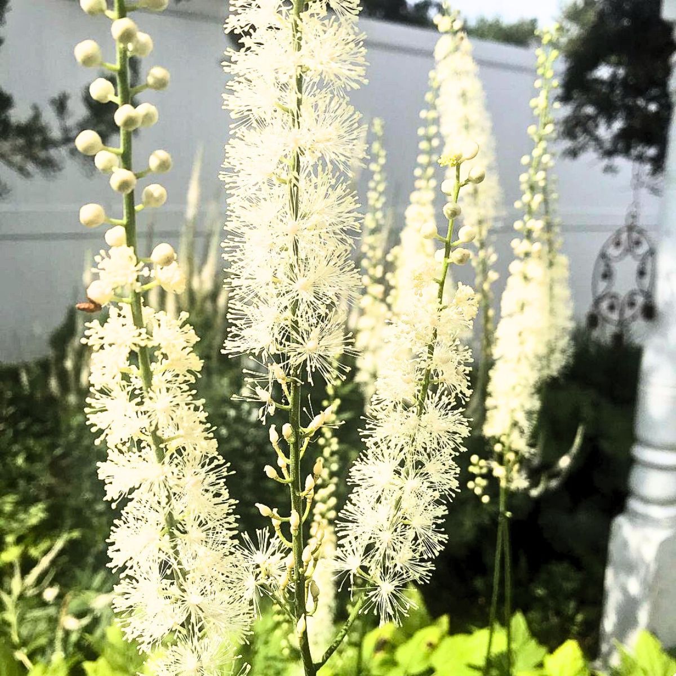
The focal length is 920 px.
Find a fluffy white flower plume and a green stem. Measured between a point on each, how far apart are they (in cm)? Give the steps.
Fluffy white flower plume: at (411, 432), depth ≈ 34.7 cm
Green stem: at (342, 632), depth ≈ 35.5 cm
Offset in the image plane ≈ 8.2 cm
Depth offset = 35.5 - 34.7 = 0.8 cm
Straight-line distance = √(offset in the image plane² + depth offset²) = √(8.2² + 0.8²) = 8.2 cm
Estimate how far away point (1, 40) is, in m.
0.508
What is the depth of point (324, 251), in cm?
31.5
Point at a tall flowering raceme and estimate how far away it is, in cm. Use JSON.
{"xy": [527, 334], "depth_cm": 50.3}
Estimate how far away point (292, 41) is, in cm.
30.5
